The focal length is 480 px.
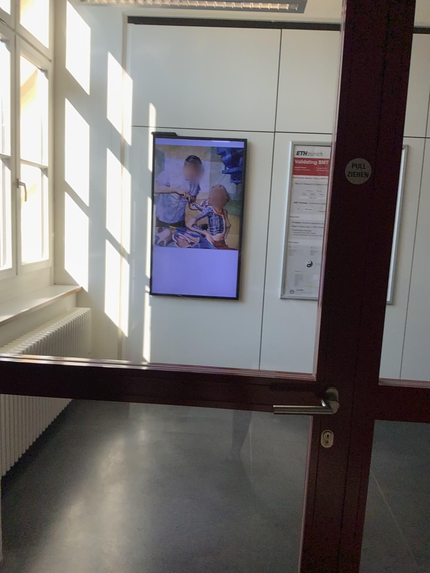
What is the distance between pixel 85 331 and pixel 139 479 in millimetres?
1570

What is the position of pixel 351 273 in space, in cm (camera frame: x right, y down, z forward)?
(32, -3, 115)

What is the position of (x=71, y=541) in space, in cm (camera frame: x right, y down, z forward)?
(-65, 117, 218)

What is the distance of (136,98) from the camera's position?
3.73 meters

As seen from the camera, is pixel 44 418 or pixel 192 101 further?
pixel 192 101

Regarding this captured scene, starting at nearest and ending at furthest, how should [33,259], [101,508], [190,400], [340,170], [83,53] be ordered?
[340,170] < [190,400] < [101,508] < [33,259] < [83,53]

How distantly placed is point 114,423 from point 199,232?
1.58m

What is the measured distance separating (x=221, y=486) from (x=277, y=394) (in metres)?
1.72

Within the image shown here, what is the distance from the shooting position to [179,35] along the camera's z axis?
3633 mm

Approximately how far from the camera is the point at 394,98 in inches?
43.7

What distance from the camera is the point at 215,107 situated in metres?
3.69

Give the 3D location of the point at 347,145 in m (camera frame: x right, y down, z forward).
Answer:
(0.31, -0.33, 1.12)

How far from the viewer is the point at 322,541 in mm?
1245

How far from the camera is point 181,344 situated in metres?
3.96

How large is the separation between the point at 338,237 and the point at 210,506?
187 centimetres

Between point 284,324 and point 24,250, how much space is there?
2.05 m

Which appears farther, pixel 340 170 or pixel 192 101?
pixel 192 101

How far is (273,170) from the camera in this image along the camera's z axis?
3734mm

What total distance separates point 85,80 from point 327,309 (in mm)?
3277

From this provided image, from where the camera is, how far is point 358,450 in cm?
121

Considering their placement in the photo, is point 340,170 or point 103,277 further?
point 103,277

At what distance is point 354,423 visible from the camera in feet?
3.95

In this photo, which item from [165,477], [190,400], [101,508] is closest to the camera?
[190,400]
